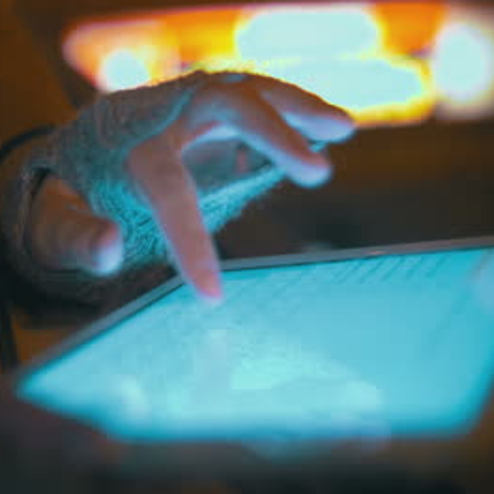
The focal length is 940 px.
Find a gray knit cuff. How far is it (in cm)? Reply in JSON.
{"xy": [113, 186], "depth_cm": 40.0}
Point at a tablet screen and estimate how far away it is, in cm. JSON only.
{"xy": [307, 350], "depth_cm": 34.3}
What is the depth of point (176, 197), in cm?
37.7
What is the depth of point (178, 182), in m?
0.380
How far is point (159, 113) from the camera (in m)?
0.381
